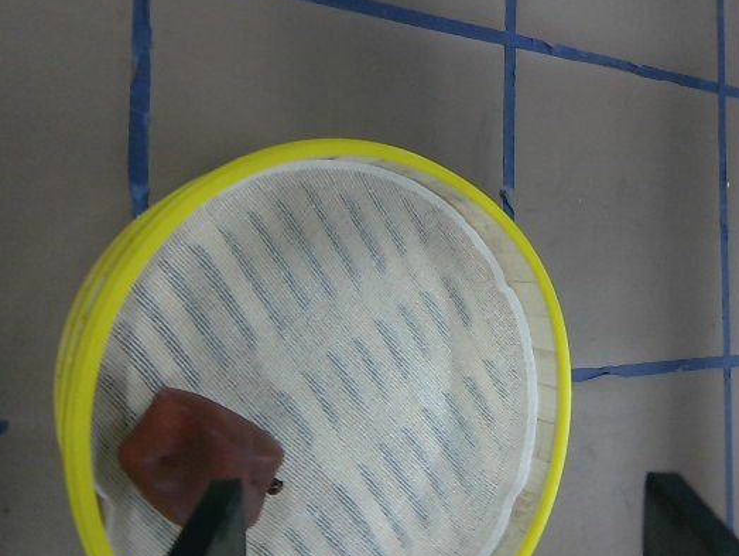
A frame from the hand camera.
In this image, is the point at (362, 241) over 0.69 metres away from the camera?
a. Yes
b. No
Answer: b. No
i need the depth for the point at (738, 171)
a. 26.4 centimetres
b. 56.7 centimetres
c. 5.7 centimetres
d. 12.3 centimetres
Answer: b. 56.7 centimetres
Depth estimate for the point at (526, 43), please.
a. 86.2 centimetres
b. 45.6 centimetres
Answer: b. 45.6 centimetres
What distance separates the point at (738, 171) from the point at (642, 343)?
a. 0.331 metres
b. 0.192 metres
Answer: b. 0.192 metres
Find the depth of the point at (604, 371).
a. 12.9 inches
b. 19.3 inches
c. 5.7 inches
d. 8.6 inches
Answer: b. 19.3 inches
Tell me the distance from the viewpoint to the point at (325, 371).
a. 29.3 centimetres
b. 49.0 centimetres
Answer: a. 29.3 centimetres
